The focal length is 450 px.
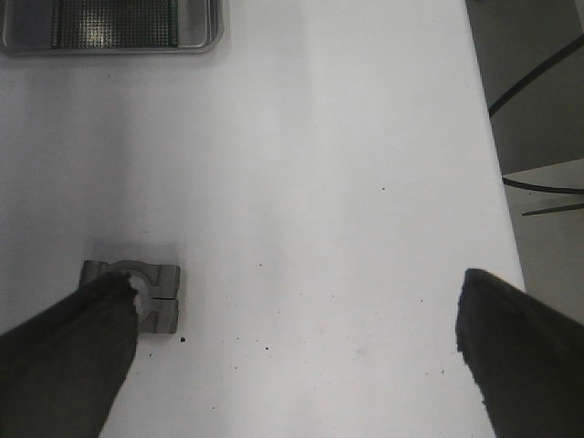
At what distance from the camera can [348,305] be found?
10.55 inches

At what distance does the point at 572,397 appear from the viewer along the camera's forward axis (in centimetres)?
6.5

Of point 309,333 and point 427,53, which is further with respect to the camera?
point 427,53

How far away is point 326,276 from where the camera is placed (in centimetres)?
27.1

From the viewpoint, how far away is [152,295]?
24.8cm

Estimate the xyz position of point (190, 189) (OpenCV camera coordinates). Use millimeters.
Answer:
(-63, -6, 277)

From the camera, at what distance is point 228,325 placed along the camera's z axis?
0.259m

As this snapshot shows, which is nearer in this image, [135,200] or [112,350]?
[112,350]

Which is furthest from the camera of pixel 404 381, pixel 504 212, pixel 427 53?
pixel 427 53

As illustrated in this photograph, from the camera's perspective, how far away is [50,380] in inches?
2.71

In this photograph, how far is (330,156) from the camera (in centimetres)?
29.0

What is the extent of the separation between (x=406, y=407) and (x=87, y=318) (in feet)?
0.743

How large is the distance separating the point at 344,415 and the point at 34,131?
249 mm

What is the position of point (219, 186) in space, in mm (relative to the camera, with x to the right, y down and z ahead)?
(-46, -8, 279)

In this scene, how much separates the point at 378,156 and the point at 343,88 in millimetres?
52

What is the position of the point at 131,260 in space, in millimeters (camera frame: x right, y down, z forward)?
(-91, 35, 254)

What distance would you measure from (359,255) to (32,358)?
0.226 m

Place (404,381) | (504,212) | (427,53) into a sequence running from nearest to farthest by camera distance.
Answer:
(404,381) < (504,212) < (427,53)

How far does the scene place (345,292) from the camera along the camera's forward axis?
270 mm

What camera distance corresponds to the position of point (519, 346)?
3.03 inches

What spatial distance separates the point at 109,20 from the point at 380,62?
18.4cm

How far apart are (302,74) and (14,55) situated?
18.3cm

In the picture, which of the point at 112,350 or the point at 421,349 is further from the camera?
the point at 421,349
